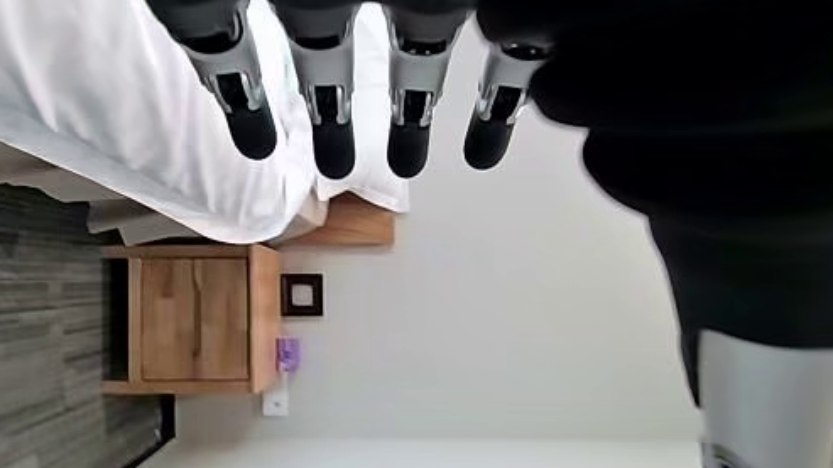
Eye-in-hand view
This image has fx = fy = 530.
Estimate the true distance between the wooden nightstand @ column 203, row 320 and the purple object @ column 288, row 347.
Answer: 30.3 centimetres.
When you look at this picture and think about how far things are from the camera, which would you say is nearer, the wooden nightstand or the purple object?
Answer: The wooden nightstand.
